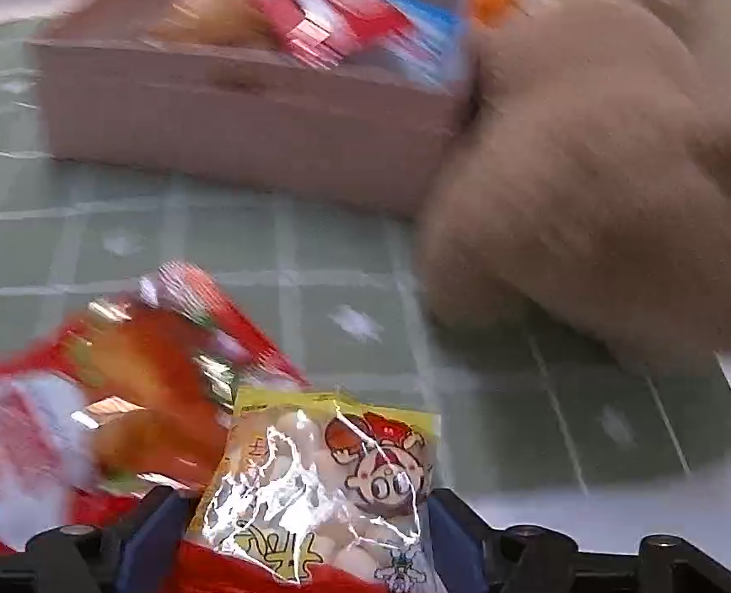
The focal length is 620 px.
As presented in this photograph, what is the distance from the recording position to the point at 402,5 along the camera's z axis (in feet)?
1.12

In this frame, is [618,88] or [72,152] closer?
[618,88]

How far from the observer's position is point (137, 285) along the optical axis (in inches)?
9.32

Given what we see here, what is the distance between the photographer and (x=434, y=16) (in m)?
0.35

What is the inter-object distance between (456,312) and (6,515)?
163 millimetres

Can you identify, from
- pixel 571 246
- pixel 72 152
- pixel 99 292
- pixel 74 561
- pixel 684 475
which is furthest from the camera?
pixel 72 152

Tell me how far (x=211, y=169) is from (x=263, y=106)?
0.05m

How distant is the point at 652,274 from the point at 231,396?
13.1cm

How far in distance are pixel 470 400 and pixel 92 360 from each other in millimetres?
132

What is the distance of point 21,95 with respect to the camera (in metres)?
0.33

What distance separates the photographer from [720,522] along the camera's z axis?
0.19 metres

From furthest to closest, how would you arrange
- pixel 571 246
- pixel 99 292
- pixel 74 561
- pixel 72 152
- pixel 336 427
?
pixel 72 152, pixel 99 292, pixel 571 246, pixel 336 427, pixel 74 561

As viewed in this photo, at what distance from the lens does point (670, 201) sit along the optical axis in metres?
0.15

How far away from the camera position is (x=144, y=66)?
24.6 cm

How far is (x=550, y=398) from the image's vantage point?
22.4 cm

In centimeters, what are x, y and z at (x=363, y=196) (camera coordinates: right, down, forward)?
(0.0, -4.4, 27.7)

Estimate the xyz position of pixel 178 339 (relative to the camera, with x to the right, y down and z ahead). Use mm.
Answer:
(-64, 14, 208)

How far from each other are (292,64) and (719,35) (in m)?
1.07

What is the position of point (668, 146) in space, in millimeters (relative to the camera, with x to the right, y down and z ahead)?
(80, -41, 149)

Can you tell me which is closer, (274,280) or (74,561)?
(74,561)

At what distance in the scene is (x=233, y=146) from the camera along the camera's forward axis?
269 mm

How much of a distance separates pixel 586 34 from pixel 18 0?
0.43m

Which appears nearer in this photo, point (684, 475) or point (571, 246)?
point (571, 246)
